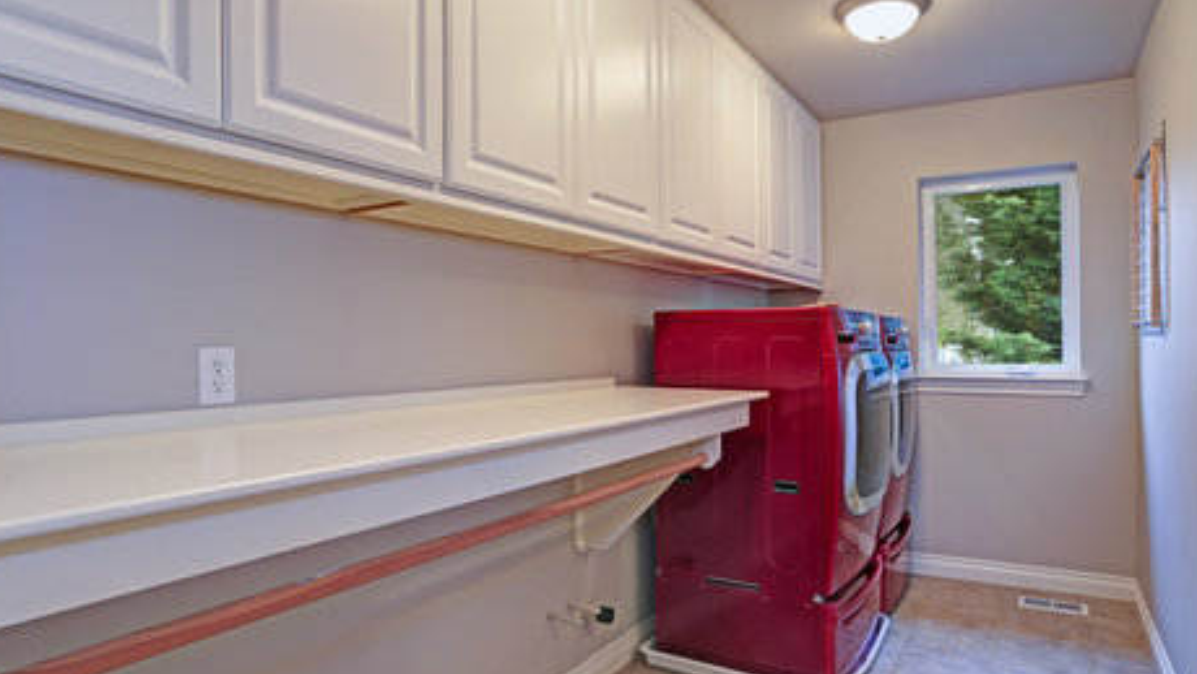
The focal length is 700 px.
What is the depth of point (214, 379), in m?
1.292
